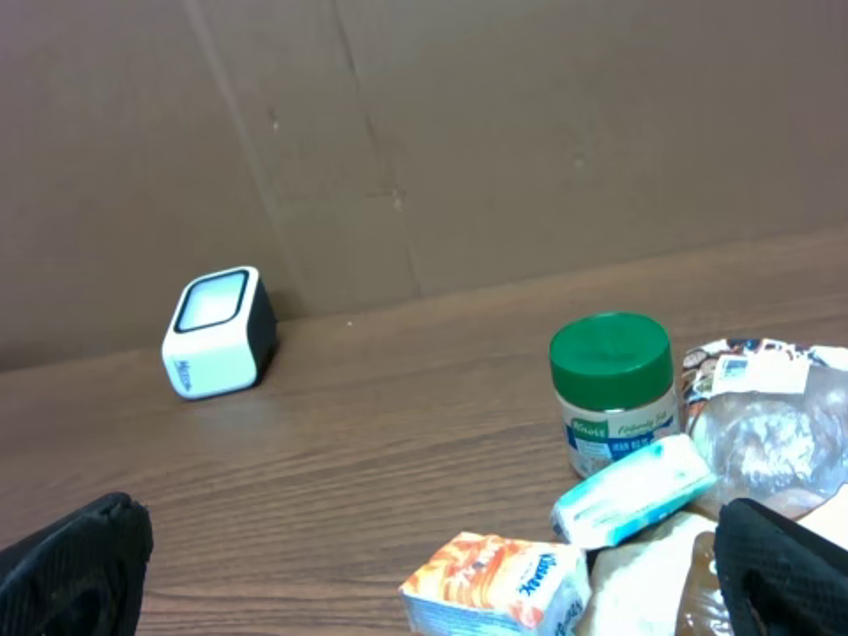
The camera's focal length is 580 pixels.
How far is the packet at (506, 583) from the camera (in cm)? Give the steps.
Physical size ≈ 8.4 cm
Edge pixels: (405, 582), (589, 584)
Size in the image = √((589 − 405)² + (584 − 582)²) = 184 px
Distance from the camera = focal length × physical size ÷ size in the image = 580 × 8.4 ÷ 184 = 26.5 cm
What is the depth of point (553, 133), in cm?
55.3
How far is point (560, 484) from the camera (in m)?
0.344
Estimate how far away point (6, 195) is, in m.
0.695
